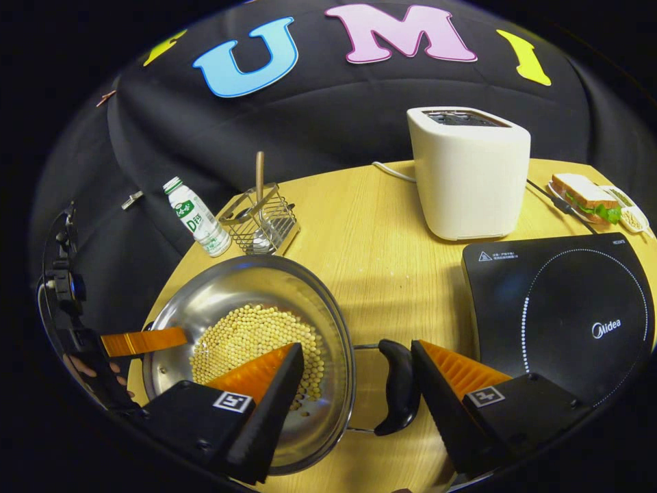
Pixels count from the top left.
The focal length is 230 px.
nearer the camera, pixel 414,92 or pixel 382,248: pixel 382,248
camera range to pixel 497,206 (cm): 19.7
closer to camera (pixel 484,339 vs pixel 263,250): pixel 484,339
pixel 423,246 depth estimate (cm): 28.5
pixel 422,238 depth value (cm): 29.6
